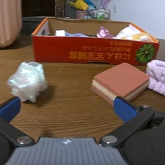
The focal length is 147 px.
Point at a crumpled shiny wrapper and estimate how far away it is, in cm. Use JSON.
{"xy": [27, 81], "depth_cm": 21.0}
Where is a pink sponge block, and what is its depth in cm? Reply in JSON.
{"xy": [121, 83], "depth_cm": 24.0}
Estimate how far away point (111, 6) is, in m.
1.873
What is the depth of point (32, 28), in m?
1.221
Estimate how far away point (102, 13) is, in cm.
183.3
